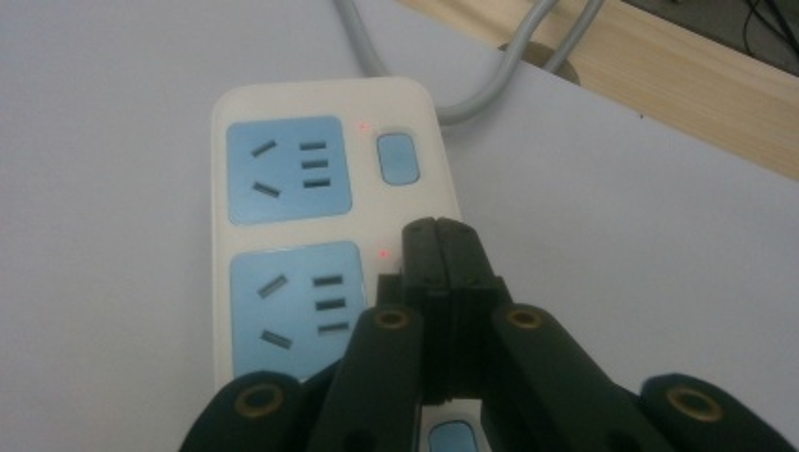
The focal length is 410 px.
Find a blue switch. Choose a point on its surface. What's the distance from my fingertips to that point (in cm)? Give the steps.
Where the fingertips would meet: at (431, 249), depth ~ 11.2 cm
Blue switch: at (394, 144), depth ~ 12.8 cm
Ahead = object depth - fingertip depth = 12.8 - 11.2 = 1.6 cm
Right of the fingertips ~ -1.0 cm
Down from the fingertips ~ -3.2 cm
Total distance = sqrt(ahead**2 + right**2 + down**2) = sqrt(1.6**2 + (-1.0)**2 + (-3.2)**2) = 3.7 cm
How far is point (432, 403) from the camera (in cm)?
7.8
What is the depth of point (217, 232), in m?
0.11
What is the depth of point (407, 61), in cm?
17.8
